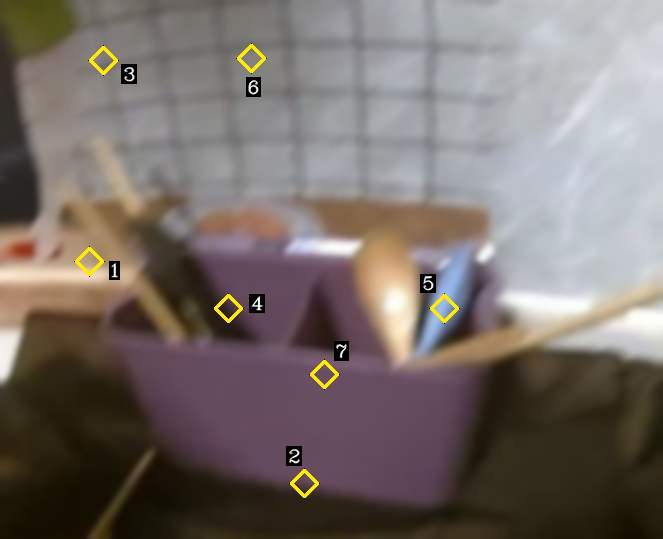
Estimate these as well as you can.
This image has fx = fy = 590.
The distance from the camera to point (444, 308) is 28.4 cm.
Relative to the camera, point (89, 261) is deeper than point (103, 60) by 8.8 cm.
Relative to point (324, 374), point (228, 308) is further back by 8.6 cm.
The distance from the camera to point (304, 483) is 30.1 cm.
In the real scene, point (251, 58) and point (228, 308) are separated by 15.4 cm, point to point.
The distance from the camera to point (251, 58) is 33.9 cm.
